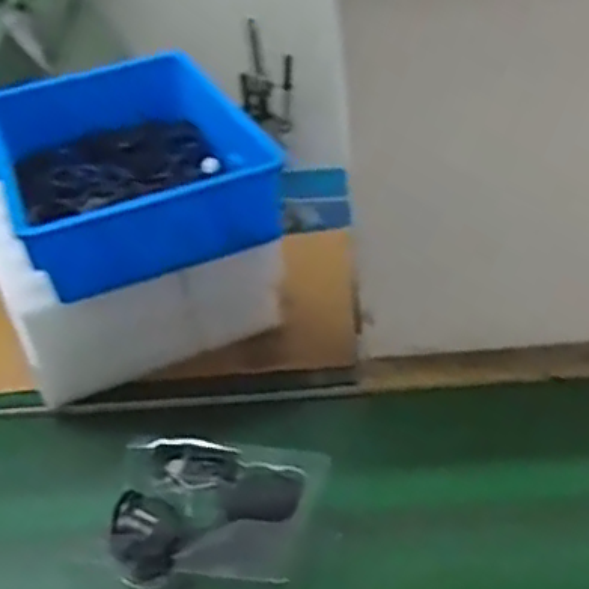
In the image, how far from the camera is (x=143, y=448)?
2.500ft

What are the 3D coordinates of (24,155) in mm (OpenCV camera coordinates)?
(-360, -180, 1196)

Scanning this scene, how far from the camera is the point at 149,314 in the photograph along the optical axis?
0.929 metres

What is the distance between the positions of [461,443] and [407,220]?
0.235 metres

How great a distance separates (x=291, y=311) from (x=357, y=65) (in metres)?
0.320

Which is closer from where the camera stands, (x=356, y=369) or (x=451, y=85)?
(x=451, y=85)

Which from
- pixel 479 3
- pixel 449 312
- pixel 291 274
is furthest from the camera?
pixel 291 274

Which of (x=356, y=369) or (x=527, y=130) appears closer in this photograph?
(x=527, y=130)

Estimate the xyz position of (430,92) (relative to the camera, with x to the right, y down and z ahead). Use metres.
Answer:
(0.122, -0.175, 0.776)

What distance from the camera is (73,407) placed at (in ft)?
3.111

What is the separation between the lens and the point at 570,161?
80.3 cm

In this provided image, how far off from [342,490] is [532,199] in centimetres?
33.5

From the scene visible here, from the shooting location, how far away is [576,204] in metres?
0.814

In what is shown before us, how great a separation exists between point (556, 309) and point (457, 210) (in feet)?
0.475

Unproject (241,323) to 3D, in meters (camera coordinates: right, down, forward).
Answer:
(-0.058, 0.035, 0.971)

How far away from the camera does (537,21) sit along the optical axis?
760mm

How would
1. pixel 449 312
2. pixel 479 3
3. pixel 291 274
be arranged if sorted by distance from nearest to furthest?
pixel 479 3, pixel 449 312, pixel 291 274

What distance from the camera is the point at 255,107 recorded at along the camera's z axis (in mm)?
2916

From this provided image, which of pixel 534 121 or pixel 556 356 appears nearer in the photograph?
pixel 534 121

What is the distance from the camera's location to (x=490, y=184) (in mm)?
815

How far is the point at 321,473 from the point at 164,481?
0.484 ft

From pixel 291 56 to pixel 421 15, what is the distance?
2.165m

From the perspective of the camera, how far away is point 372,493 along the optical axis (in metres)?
0.811
